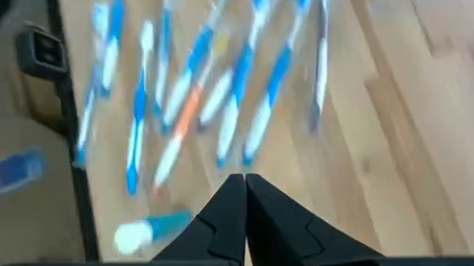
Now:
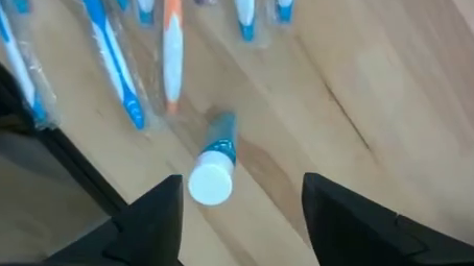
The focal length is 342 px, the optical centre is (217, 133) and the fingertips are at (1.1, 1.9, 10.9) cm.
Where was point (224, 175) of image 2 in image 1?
[136, 238]
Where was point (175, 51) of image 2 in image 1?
[170, 157]
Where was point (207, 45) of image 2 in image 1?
[192, 161]
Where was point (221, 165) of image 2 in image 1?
[140, 232]
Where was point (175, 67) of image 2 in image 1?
[166, 166]
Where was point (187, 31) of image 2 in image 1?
[184, 148]
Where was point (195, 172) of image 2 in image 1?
[121, 227]
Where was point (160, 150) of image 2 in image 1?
[136, 215]
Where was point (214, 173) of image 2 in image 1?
[132, 234]
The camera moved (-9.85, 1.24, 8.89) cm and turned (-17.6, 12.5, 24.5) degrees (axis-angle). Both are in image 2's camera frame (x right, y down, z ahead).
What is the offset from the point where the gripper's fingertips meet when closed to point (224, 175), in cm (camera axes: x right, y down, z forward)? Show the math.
In image 1: (136, 238)
Lens distortion: small
Corrected for the turn = (136, 238) rotated by (17.6, -12.5, -24.5) degrees = (92, 175)
Parallax in x = 92 - 224 = -132 px
Pixels from centre = 92 - 217 = -125 px
Depth = (focal length * move right - pixels from centre * move ahead) / parallax = (342 * (-9.85) - (-125) * 8.89) / (-132) = (-3368.7 - (-1111.25)) / (-132) = -2257.45 / (-132) = 17.1 cm
Right of the camera = (x - centre x) * depth / focal length = (224 - 217) * 17.1 / 342 = 0.4 cm
Down from the camera = (y - centre y) * depth / focal length = (175 - 133) * 17.1 / 342 = 2.1 cm
Offset = (right, down, depth) - fingertips = (0.4, 2.1, 17.1) - (1.1, 1.9, 10.9) = (-0.7, 0.2, 6.2) cm
Is that point where the fingertips would close? no
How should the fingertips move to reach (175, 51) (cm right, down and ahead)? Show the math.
In image 1: (170, 157)
Lens distortion: small
Corrected for the turn = (170, 157) rotated by (17.6, -12.5, -24.5) degrees = (83, 87)
Parallax in x = 83 - 175 = -92 px
Pixels from centre = 83 - 217 = -134 px
Depth = (focal length * move right - pixels from centre * move ahead) / parallax = (342 * (-9.85) - (-134) * 8.89) / (-92) = (-3368.7 - (-1191.26)) / (-92) = -2177.44 / (-92) = 23.7 cm
Right of the camera = (x - centre x) * depth / focal length = (175 - 217) * 23.7 / 342 = -2.9 cm
Down from the camera = (y - centre y) * depth / focal length = (51 - 133) * 23.7 / 342 = -5.7 cm
Offset = (right, down, depth) - fingertips = (-2.9, -5.7, 23.7) - (1.1, 1.9, 10.9) = (-4.0, -7.6, 12.8) cm
Is that point where the fingertips would close? no
